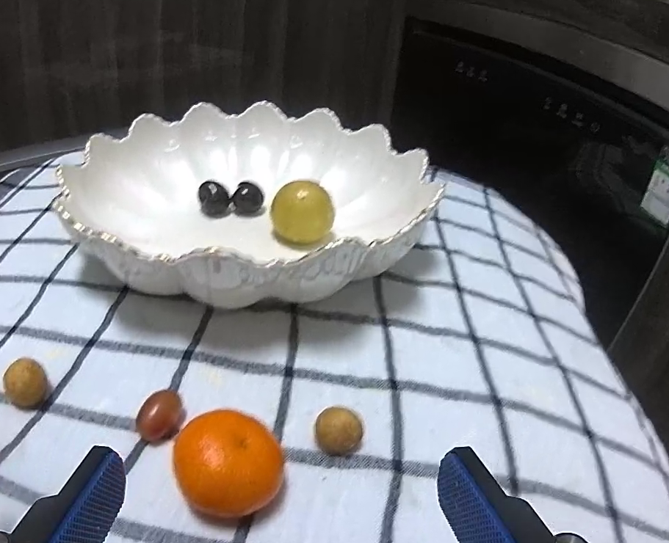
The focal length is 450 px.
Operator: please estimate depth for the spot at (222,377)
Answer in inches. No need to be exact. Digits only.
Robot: 9
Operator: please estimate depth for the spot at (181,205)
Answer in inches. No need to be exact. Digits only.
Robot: 15
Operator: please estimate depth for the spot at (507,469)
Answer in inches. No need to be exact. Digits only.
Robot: 8
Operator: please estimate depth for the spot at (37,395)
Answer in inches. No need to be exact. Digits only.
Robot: 8
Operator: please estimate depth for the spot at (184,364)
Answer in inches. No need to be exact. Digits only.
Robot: 9
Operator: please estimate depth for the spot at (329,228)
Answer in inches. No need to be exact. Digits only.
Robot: 13
